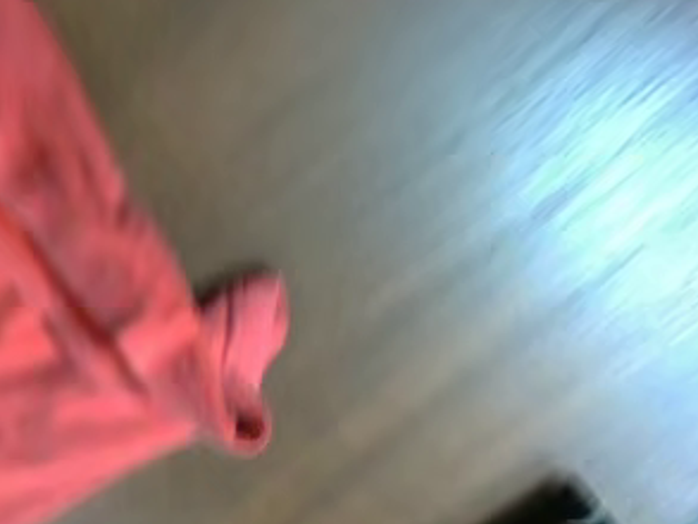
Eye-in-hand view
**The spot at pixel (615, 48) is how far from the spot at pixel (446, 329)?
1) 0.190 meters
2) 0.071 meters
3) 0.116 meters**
3

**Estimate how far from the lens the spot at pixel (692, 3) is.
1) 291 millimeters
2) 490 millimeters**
1

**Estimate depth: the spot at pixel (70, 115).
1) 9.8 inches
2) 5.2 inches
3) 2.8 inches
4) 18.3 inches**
1

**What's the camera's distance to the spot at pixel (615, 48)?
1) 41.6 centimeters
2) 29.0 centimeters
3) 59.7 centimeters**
2

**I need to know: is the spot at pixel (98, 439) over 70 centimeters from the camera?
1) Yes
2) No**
2

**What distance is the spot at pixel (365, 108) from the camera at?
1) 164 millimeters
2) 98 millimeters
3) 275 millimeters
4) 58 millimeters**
3

